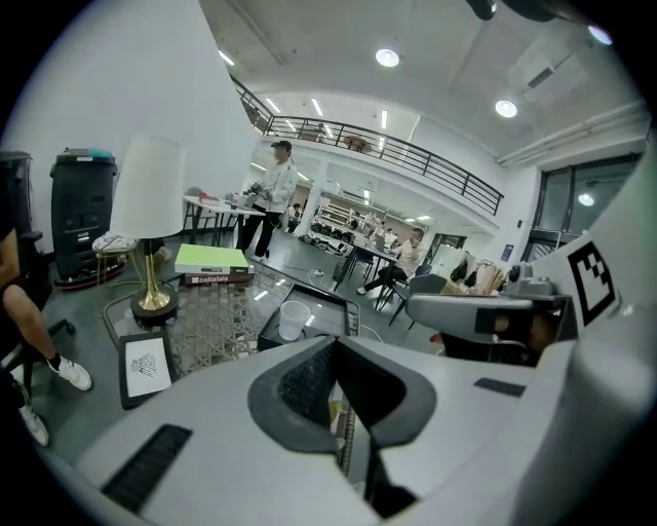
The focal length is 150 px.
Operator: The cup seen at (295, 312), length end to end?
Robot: 9.3 cm, roughly.
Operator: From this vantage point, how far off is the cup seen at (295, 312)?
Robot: Estimated at 36.1 cm.
